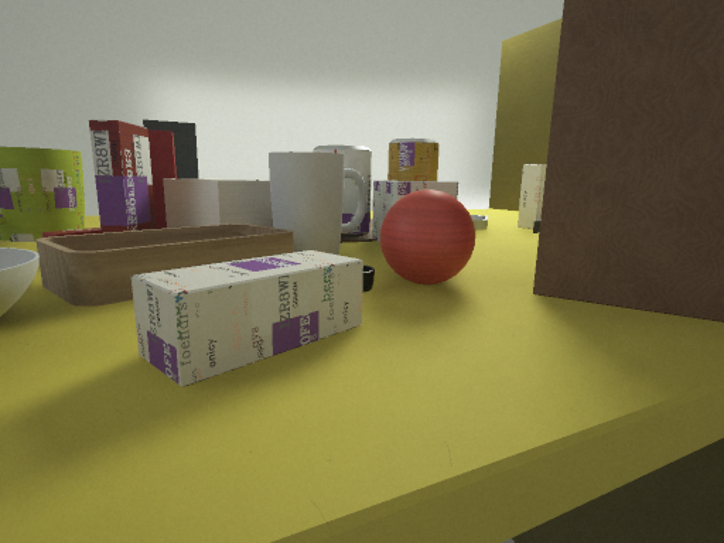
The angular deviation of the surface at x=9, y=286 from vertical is 25°.
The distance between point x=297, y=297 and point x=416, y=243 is 11.2 cm.
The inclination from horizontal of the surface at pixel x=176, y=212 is 90°.
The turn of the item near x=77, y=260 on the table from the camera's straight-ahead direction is 41°.
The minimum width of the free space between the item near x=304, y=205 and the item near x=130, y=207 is 12.2 cm.
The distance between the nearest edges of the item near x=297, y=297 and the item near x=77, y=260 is 8.8 cm.
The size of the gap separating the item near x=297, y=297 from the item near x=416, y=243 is 6.7 cm.
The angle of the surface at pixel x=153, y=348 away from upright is 0°.
